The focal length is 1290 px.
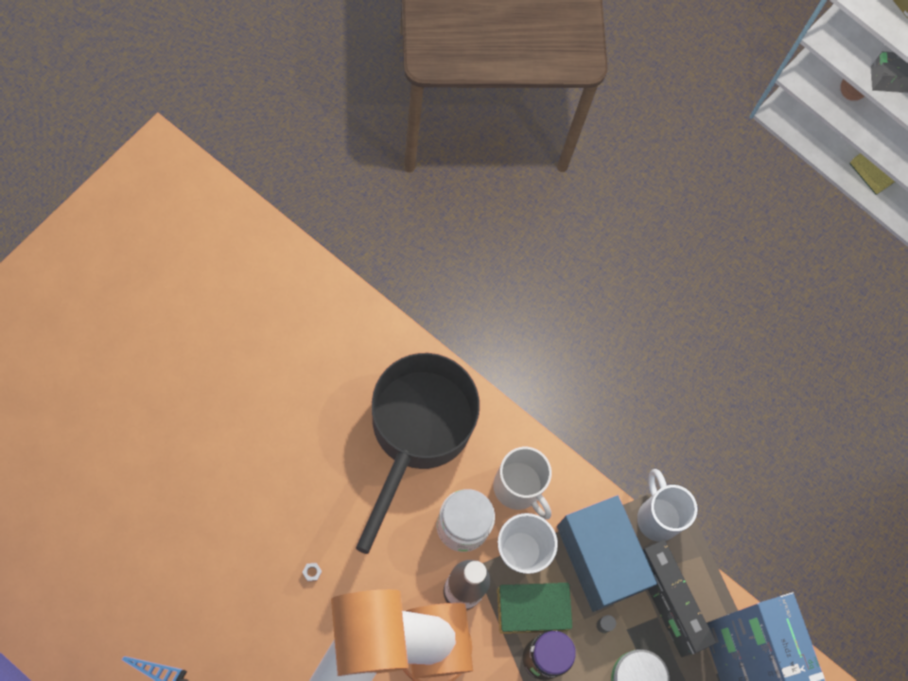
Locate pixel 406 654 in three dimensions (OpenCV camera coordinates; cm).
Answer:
(-5.9, 39.0, 159.8)

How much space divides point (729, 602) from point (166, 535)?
0.89m

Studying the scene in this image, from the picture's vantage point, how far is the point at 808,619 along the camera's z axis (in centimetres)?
290.4

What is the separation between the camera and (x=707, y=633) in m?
1.93

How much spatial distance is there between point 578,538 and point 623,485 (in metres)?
1.03

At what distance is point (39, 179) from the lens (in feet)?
10.14

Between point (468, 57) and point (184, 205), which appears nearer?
point (184, 205)

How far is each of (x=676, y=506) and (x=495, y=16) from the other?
4.062 ft

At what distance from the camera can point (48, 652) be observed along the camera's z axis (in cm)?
194.5

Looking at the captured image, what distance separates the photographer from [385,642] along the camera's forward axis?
61.71 inches

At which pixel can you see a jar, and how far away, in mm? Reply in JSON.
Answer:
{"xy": [465, 520], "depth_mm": 1949}

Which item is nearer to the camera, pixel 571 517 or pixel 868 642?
pixel 571 517

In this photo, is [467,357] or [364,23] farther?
[364,23]

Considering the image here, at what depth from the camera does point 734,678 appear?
193.3 cm

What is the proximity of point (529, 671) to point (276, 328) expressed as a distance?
0.68m

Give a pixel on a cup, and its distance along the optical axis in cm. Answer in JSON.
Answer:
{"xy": [527, 543], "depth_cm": 204.6}

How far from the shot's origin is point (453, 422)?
6.882ft

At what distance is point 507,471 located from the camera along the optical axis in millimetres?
2079

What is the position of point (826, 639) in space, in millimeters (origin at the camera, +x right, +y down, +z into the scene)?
(836, 672, 2893)
